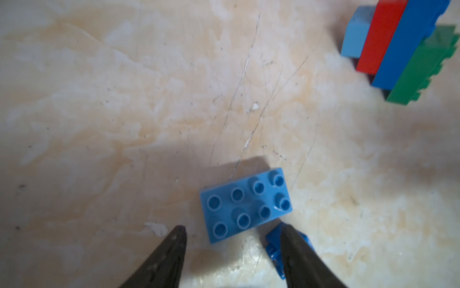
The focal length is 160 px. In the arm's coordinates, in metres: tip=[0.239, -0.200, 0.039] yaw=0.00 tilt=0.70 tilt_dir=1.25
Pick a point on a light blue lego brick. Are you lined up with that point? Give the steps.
Light blue lego brick: at (240, 204)
Spot straight below the gripper: (227, 227)
Error right in the picture ≈ 0.008 m
Error up in the picture ≈ 0.013 m
Picture right, in the arm's axes = (cos(yaw), sin(yaw)) = (cos(0.00), sin(0.00)) = (1.000, 0.000)
Picture up, in the arm's axes = (-sin(yaw), cos(yaw)) = (0.000, 1.000)
Move = error right × picture right + error up × picture up = 0.008 × (1.000, 0.000) + 0.013 × (0.000, 1.000) = (0.008, 0.013) m
New position = tip + move = (0.239, -0.200) + (0.008, 0.013) = (0.247, -0.187) m
Distance to move = √(0.008² + 0.013²) = 0.015 m
Lined up (within 0.02 m)? 0.015 < 0.02, so yes
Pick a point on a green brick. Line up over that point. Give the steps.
Green brick: at (417, 67)
Spot straight below the gripper: (227, 227)
Error right in the picture ≈ 0.175 m
Error up in the picture ≈ 0.124 m
Picture right, in the arm's axes = (cos(yaw), sin(yaw)) = (cos(0.00), sin(0.00)) = (1.000, 0.000)
Picture up, in the arm's axes = (-sin(yaw), cos(yaw)) = (0.000, 1.000)
Move = error right × picture right + error up × picture up = 0.175 × (1.000, 0.000) + 0.124 × (0.000, 1.000) = (0.175, 0.124) m
New position = tip + move = (0.239, -0.200) + (0.175, 0.124) = (0.414, -0.076) m
Distance to move = √(0.175² + 0.124²) = 0.214 m
Lined up to begin with (within 0.02 m)? 0.214 ≥ 0.02, so no
